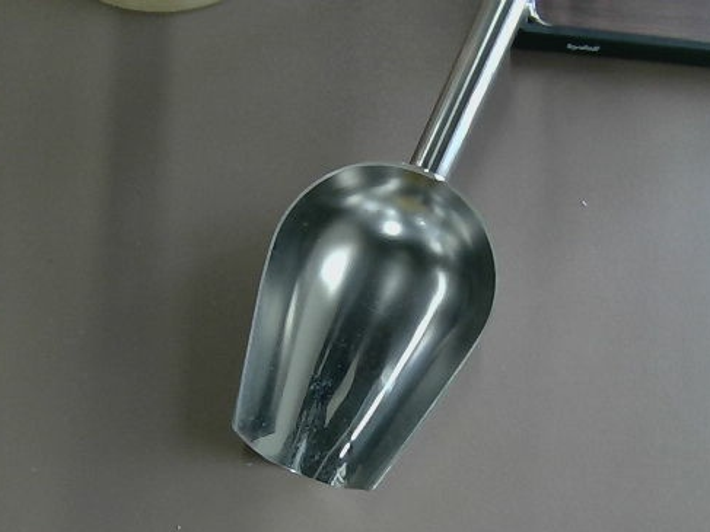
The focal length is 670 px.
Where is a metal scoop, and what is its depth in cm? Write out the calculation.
Pixel: (378, 283)
Edge pixels: (298, 199), (493, 264)
Apparent span = sqrt((493 - 298)**2 + (264 - 199)**2) = 206 px
Actual span ~ 8.8 cm
Distance from the camera = focal length * actual span / apparent span = 670 * 8.8 / 206 = 28.6 cm
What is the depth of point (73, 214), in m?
0.316
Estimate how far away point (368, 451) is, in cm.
30.6
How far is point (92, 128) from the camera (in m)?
0.317
